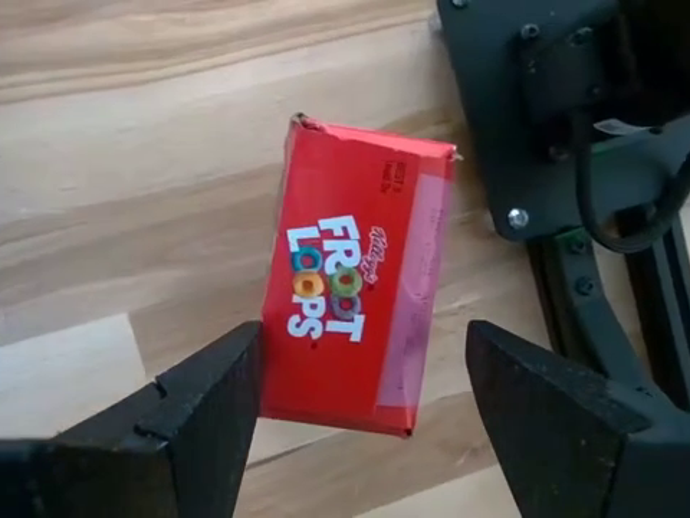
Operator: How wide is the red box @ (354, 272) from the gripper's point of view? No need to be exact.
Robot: roughly 4 cm
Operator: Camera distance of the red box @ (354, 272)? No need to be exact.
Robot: roughly 11 cm
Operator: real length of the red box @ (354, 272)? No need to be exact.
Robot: roughly 7 cm
